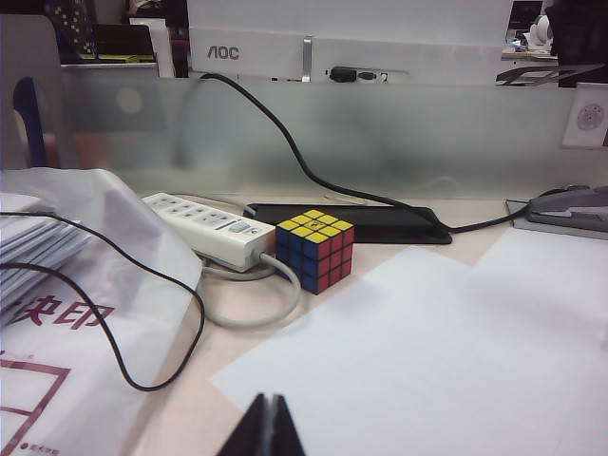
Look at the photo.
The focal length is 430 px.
Prompt: I want to know how far the white power strip at (210,228) is from the camera. I need it in mm. Answer in JSON.
Response: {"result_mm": 448}

Prompt: Find how much deeper the point at (449,199) is than the point at (464,231) in this image. I need it in mm. Answer in JSON.
Response: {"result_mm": 101}

Prompt: Depth to the point at (61,232), please. I need it in mm. Answer in JSON.
Response: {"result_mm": 373}

Prompt: What's the camera's distance to the point at (557,23)? I need it in mm. Answer in JSON.
Response: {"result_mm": 1935}

Prompt: distance camera the point at (473,125)
I need it in mm. Answer in JSON.
Response: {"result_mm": 609}

Prompt: Which object lies further away from the lens, the point at (337,190) or the point at (418,16)? Answer in JSON.
Response: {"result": "point at (418,16)"}

Prompt: Could you work out the distance between the point at (337,190) and the white power strip at (210,228)? I need it in mm. Answer in JSON.
Response: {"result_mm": 164}

